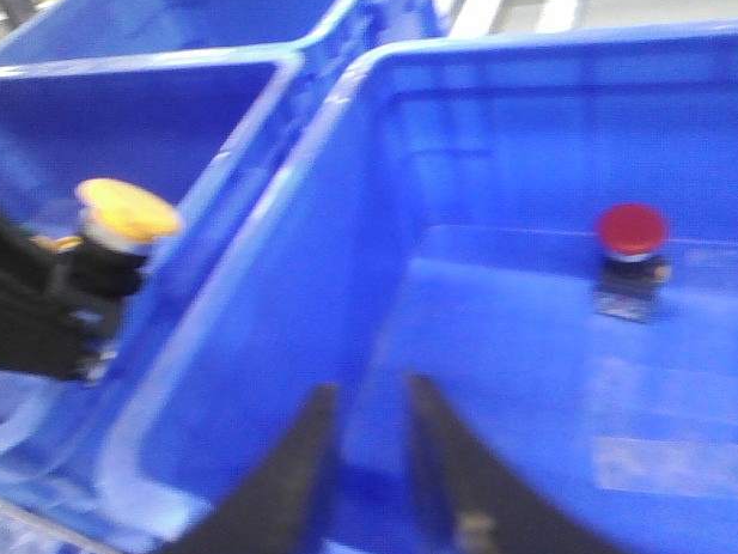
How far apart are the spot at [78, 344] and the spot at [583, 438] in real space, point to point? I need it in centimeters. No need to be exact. 26 cm
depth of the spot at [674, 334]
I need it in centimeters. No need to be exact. 36 cm
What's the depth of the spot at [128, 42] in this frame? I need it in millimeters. 753 mm
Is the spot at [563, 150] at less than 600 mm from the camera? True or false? true
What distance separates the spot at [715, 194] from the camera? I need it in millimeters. 360 mm
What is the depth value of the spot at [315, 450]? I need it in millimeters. 87 mm
